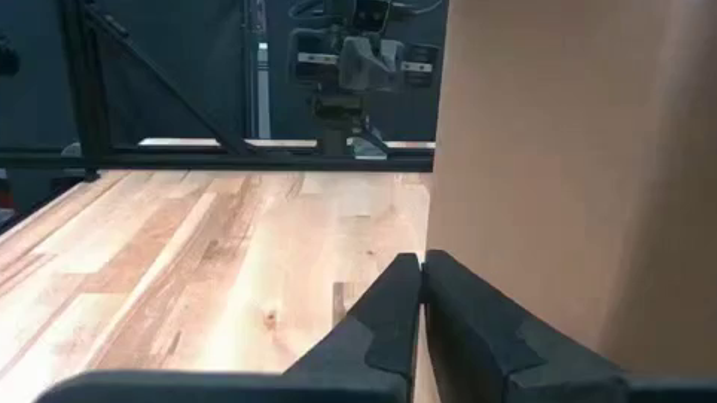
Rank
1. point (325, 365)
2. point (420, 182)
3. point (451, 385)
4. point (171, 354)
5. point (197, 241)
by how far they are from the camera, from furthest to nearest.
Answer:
1. point (420, 182)
2. point (197, 241)
3. point (171, 354)
4. point (451, 385)
5. point (325, 365)

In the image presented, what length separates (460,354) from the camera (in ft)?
0.246

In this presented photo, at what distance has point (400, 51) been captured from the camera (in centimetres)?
58.8

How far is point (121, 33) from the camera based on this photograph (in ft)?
2.345

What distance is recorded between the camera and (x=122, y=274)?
0.447 meters

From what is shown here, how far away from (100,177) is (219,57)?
25.7 centimetres

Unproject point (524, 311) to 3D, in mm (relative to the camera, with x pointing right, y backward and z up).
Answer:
(26, -74, -17)

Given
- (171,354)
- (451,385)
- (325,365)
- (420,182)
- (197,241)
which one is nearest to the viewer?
(325,365)

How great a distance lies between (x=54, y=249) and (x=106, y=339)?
0.614 ft

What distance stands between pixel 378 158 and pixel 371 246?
0.286 m

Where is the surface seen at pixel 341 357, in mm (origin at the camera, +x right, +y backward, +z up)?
(-2, -61, -20)

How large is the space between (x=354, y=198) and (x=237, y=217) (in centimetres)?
15.5

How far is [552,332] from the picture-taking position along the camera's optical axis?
0.222 feet

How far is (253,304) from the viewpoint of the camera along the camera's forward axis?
40.7cm

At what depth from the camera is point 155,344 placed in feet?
1.173

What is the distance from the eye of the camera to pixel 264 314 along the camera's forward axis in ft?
1.291

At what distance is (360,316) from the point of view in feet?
0.242

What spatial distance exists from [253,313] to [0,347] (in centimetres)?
17.8

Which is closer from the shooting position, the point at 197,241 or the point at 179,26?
the point at 197,241

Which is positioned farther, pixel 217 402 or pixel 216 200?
pixel 216 200

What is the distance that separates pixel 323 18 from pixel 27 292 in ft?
1.383

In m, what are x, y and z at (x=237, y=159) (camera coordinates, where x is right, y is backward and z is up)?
(-0.192, -0.767, 0.066)

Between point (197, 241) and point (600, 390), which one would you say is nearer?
point (600, 390)
